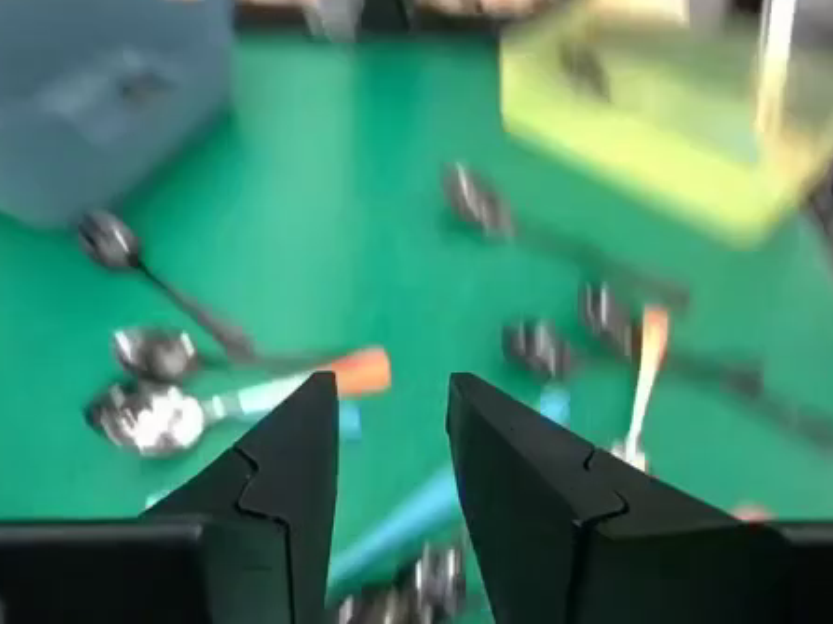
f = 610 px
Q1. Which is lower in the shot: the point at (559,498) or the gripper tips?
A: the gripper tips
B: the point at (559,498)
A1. B: the point at (559,498)

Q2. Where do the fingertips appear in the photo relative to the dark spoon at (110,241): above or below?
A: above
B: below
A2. B: below

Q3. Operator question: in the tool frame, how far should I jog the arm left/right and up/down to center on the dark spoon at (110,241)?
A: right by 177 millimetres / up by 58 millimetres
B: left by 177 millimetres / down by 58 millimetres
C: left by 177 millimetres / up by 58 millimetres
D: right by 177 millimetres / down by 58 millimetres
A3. B: left by 177 millimetres / down by 58 millimetres

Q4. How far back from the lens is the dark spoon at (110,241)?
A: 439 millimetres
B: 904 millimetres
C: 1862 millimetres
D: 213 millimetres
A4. A: 439 millimetres

